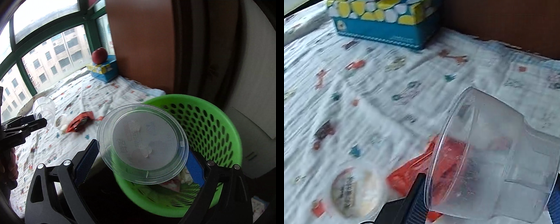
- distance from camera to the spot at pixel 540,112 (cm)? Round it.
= 31
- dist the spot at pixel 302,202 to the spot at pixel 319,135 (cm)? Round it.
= 9
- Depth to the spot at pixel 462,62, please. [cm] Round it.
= 41
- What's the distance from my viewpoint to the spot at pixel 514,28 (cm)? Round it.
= 40
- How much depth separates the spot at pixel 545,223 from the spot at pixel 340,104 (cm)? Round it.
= 17
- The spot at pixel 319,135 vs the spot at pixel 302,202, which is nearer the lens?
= spot at pixel 302,202
